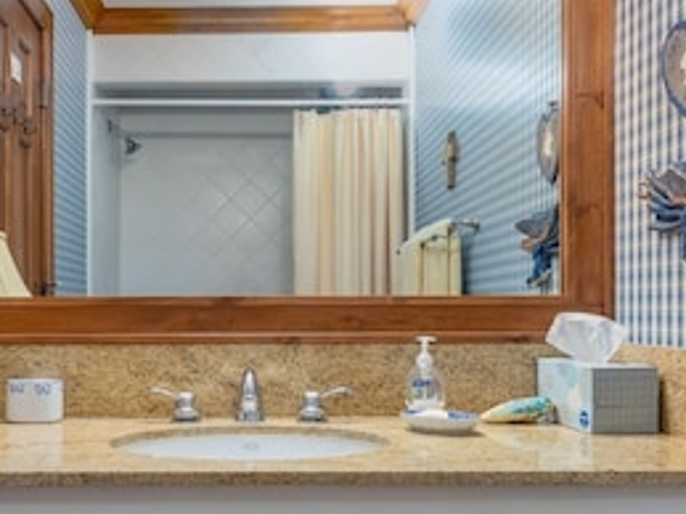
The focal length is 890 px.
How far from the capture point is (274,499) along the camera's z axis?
1.19m

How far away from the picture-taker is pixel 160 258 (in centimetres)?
171

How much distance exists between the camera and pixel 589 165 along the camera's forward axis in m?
1.82

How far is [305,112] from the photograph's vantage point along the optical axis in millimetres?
1730

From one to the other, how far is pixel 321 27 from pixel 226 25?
19 centimetres

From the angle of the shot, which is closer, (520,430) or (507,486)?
(507,486)

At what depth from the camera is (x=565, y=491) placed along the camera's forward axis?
1220mm

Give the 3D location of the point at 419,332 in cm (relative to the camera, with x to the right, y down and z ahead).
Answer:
(15, 15, 177)

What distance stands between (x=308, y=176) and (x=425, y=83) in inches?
11.5

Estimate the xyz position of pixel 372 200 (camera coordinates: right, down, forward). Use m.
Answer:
(0.05, -0.11, 1.75)

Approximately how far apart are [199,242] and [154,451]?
414mm

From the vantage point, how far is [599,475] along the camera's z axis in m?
1.21

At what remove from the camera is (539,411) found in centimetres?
166

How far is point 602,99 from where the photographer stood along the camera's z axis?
1829 millimetres

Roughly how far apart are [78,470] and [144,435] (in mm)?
397

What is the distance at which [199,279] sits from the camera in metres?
1.73

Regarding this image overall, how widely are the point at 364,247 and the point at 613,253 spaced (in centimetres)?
49

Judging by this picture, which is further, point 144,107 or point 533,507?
point 144,107

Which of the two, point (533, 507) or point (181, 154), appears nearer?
point (533, 507)

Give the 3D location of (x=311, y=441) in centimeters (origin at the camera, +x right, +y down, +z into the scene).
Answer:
(-6, 34, 162)

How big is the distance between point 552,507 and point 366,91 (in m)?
0.88
